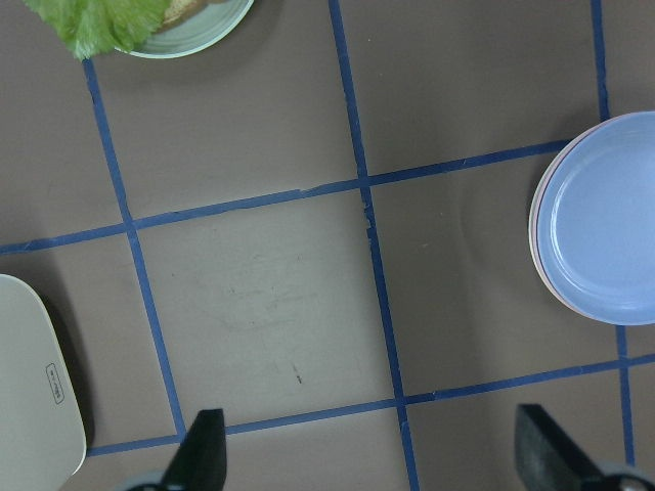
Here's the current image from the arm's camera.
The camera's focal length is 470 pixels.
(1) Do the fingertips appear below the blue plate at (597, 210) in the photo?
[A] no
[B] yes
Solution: B
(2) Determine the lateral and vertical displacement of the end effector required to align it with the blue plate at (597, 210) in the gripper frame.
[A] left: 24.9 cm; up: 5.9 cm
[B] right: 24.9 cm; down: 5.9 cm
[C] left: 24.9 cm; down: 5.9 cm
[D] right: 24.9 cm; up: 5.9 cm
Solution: D
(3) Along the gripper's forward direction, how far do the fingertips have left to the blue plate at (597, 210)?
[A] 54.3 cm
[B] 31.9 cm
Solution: B
